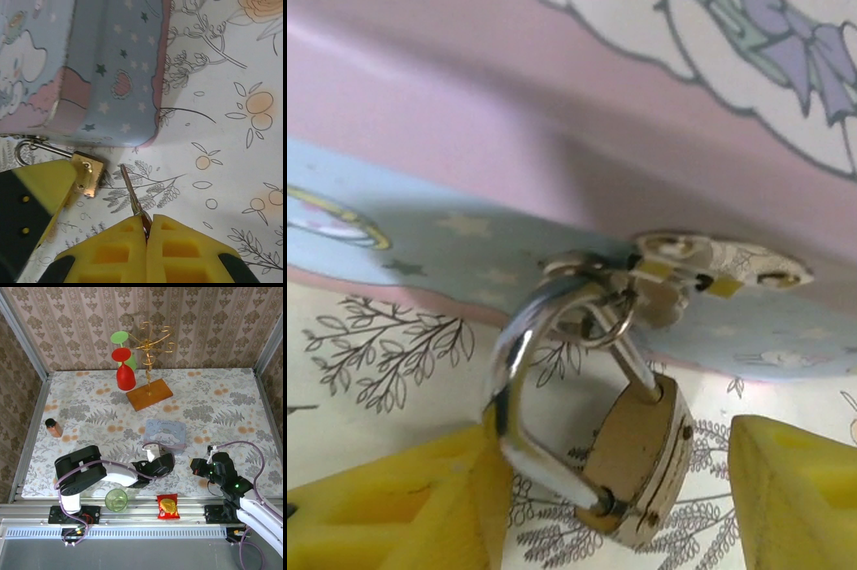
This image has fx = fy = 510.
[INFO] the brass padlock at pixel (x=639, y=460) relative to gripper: Right 0.4 cm, down 0.3 cm, back 0.1 cm.
